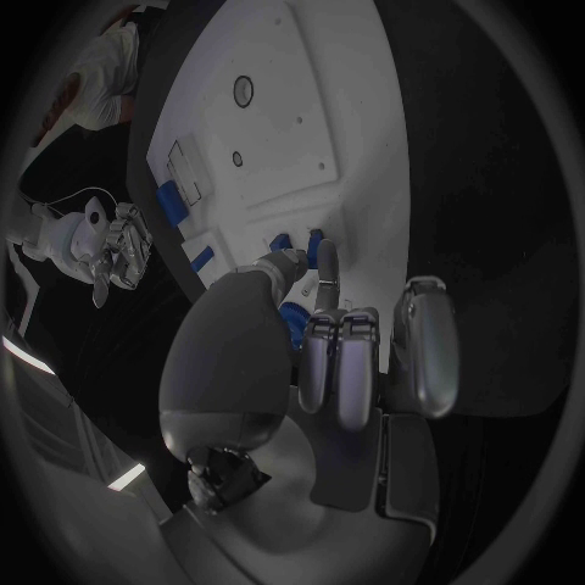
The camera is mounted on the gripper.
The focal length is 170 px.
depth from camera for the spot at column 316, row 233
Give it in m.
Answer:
0.133 metres.
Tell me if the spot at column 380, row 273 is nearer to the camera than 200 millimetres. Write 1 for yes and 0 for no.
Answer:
1
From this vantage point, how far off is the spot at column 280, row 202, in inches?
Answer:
5.8 inches.
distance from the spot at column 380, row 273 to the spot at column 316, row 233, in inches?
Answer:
2.6 inches.
